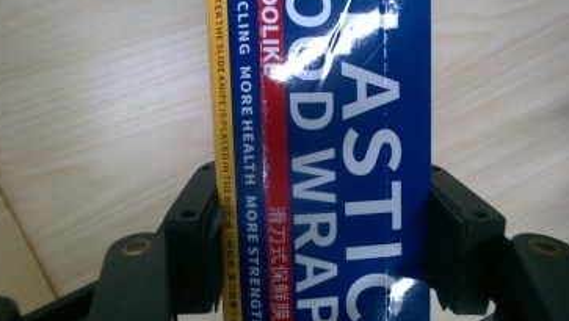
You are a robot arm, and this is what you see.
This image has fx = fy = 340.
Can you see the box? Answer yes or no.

Yes

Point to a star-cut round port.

Star-cut round port not found

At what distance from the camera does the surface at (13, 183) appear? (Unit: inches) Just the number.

8.2

